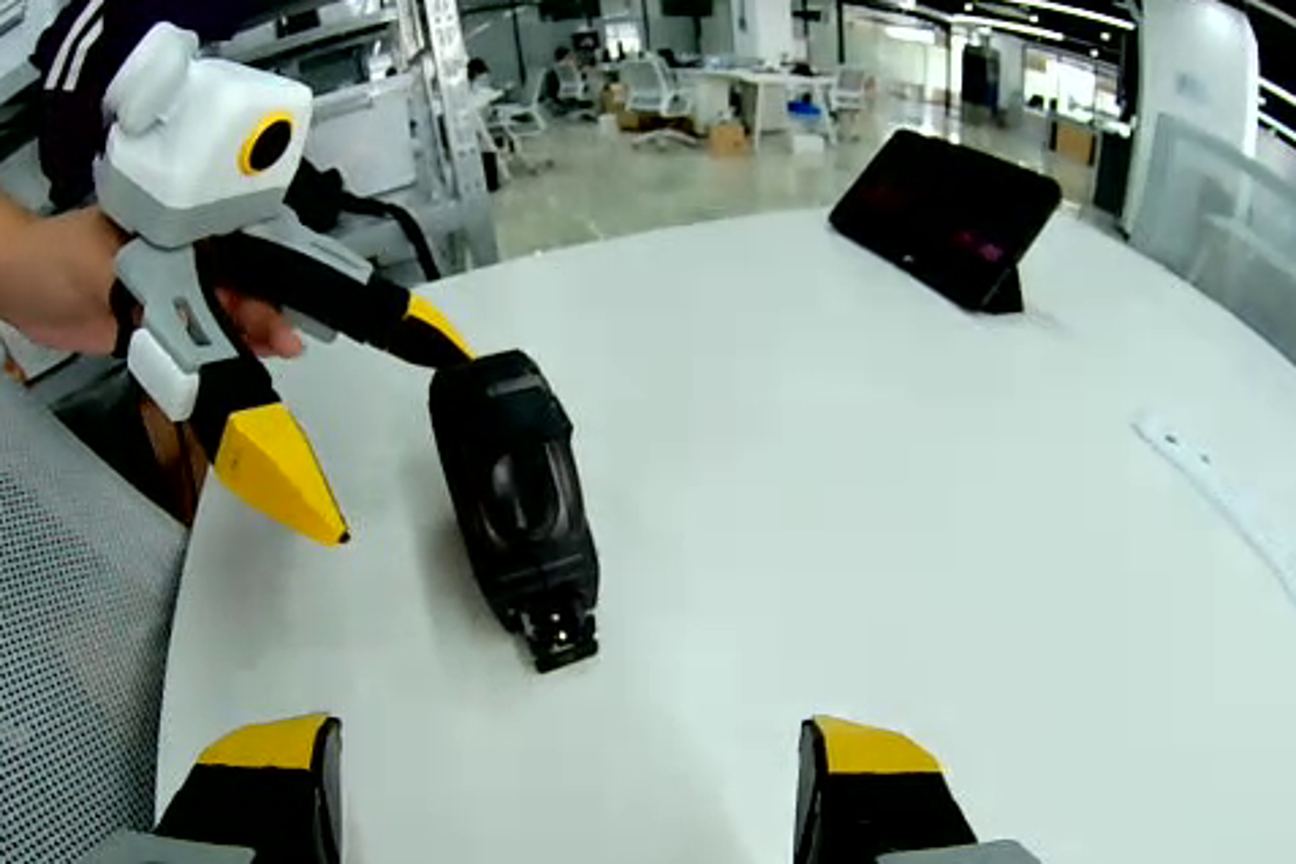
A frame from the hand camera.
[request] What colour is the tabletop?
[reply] The tabletop is white.
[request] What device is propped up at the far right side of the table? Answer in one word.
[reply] Tablet
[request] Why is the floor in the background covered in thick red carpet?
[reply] The floor isn't covered in red carpet; it is a pale, shiny hard floor.
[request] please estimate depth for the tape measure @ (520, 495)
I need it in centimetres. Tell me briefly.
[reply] Close to 19.5 centimeters.
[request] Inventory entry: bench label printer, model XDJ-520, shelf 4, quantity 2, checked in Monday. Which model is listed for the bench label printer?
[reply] The bench label printer is listed as model XDJ-520.
